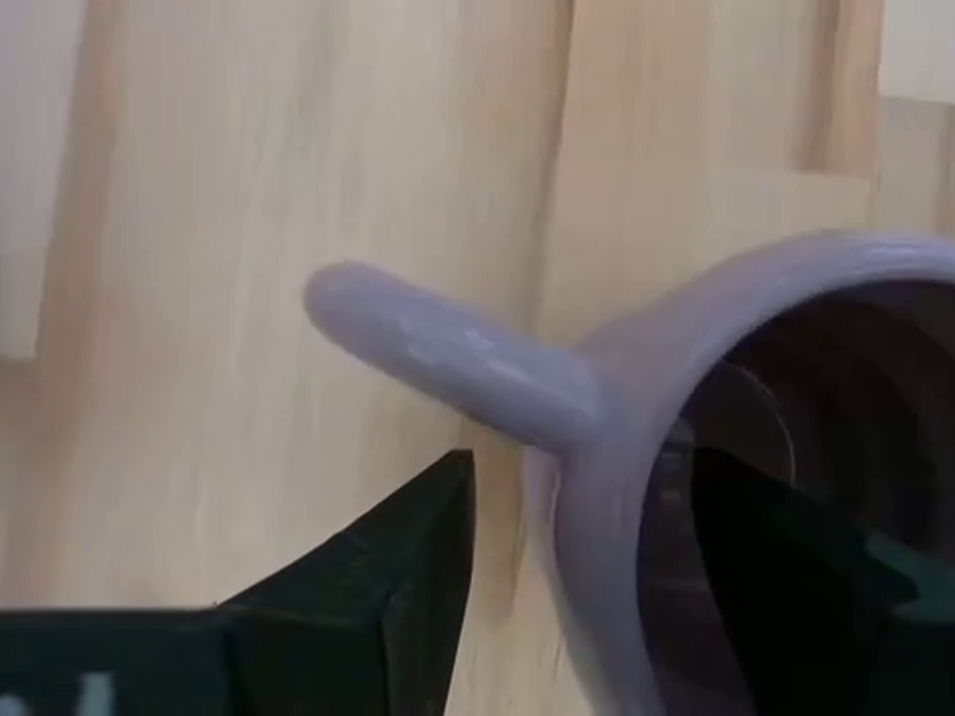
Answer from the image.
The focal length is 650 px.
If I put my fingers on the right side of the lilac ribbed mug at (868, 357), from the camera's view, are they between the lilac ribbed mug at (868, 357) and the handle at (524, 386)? no
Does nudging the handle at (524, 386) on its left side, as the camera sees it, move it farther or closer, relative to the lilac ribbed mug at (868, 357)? closer
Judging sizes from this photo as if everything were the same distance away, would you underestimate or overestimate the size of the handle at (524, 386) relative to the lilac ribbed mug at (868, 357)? overestimate
